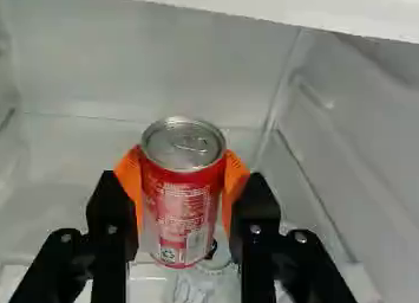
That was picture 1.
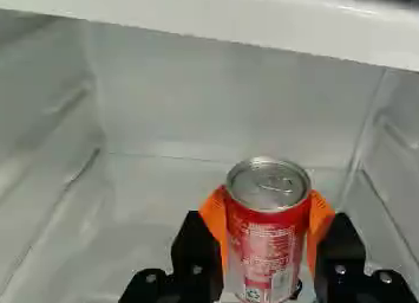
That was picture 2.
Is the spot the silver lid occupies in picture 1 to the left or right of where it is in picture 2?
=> Left.
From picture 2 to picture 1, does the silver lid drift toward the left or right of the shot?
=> Left.
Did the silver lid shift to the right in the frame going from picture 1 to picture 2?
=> Yes.
